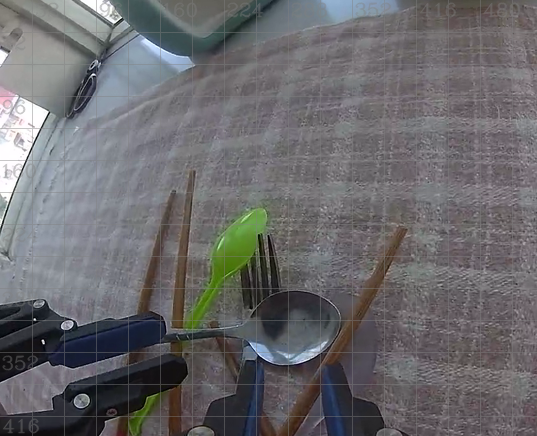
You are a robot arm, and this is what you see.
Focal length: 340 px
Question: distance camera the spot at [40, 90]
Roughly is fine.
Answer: 52 cm

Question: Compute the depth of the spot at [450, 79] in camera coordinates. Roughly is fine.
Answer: 16 cm

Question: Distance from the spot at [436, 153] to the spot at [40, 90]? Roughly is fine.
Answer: 68 cm

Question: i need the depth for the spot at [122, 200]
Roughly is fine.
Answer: 29 cm

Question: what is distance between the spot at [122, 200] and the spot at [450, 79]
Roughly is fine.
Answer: 27 cm

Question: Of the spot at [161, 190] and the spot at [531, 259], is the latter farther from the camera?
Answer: No

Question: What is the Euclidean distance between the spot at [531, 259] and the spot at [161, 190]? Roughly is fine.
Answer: 25 cm

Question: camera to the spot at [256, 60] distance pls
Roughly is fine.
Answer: 26 cm

